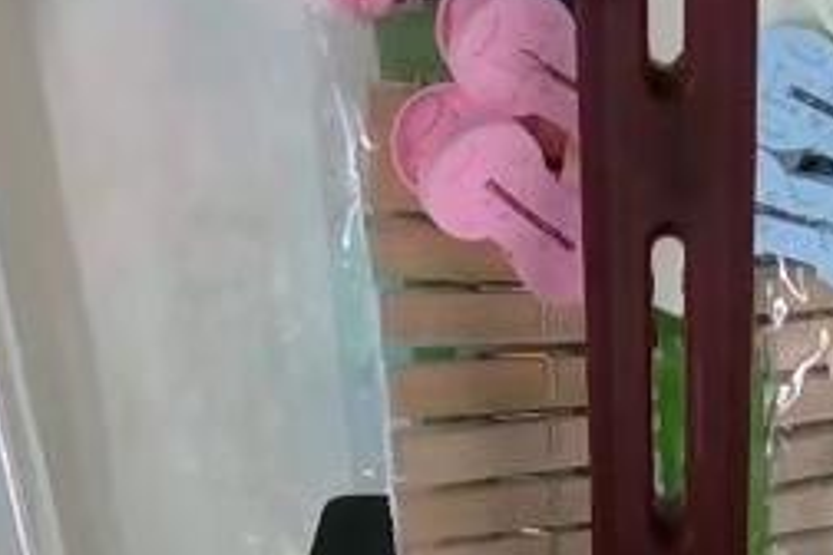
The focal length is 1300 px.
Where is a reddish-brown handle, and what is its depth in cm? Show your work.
Position in the image: (669, 133)
Opposite edges: (586, 206), (752, 206)
Apparent span = 752 − 586 = 166 px
Physical span ≈ 1.9 cm
Distance = focal length × physical span / apparent span = 1300 × 1.9 / 166 = 14.9 cm
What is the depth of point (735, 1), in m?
0.143
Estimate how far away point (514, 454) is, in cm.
29.5
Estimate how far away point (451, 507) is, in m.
0.298
